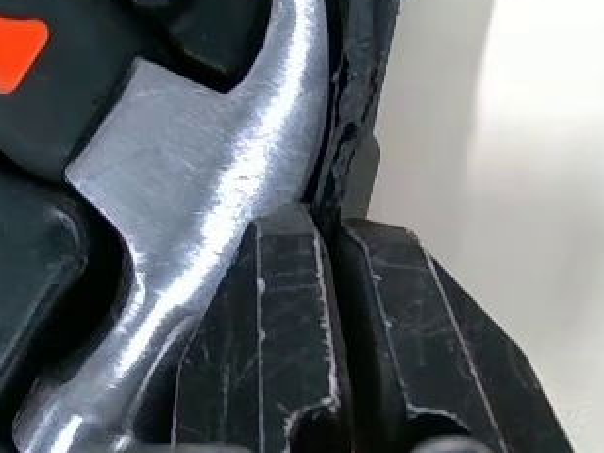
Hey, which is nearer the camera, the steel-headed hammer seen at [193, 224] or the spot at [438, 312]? The spot at [438, 312]
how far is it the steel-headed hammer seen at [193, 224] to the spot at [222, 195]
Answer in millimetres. Approx. 6 mm
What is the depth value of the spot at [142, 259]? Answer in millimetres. Approx. 115 mm
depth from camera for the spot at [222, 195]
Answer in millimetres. Approx. 116 mm
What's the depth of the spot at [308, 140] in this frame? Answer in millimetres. Approx. 117 mm
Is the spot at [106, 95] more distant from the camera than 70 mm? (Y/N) Y
